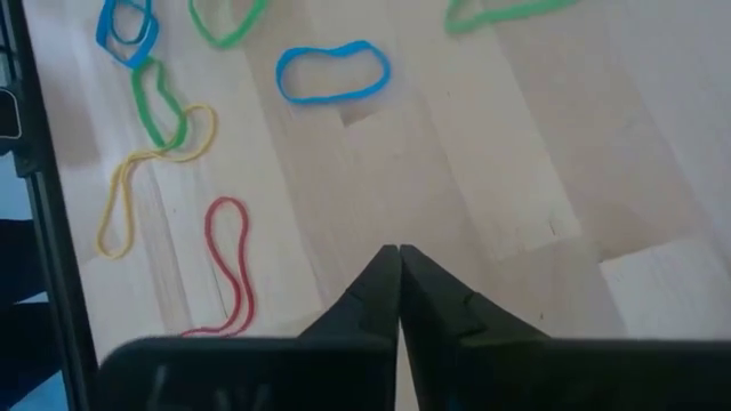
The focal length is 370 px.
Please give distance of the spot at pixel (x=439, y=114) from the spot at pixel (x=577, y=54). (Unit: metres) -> approximately 0.072 m
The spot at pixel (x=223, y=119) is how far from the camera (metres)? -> approximately 0.241 m
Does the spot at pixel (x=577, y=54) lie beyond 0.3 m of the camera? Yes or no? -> no
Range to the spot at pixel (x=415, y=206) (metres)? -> approximately 0.199 m
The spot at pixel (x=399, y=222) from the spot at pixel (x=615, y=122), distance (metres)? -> approximately 0.114 m
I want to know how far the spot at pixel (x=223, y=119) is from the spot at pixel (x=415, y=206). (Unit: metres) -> approximately 0.139 m
